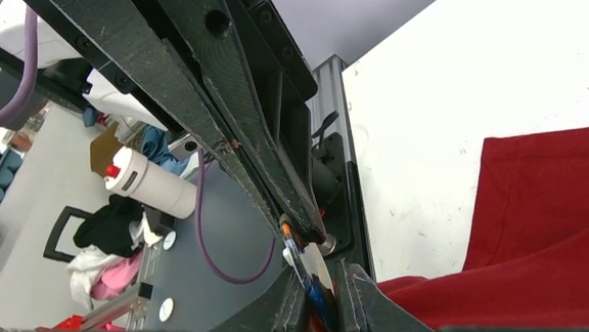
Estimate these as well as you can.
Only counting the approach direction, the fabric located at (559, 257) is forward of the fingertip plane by 9.9 cm.
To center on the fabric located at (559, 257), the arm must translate right.
